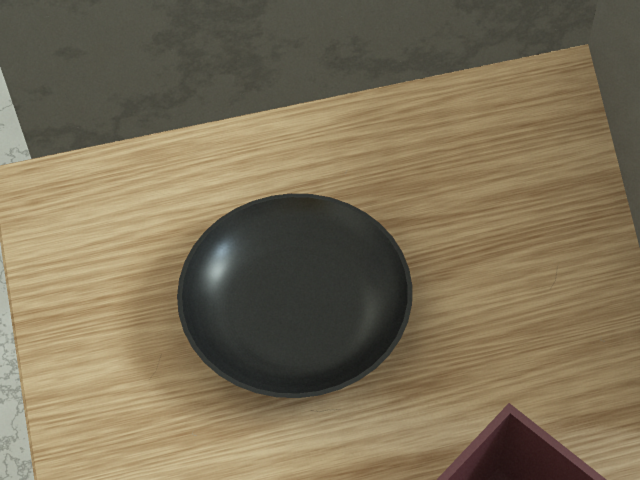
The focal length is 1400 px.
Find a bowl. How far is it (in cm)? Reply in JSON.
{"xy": [294, 295], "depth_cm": 87.2}
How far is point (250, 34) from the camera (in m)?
1.337
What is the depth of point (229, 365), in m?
0.835
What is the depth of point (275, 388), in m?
0.823
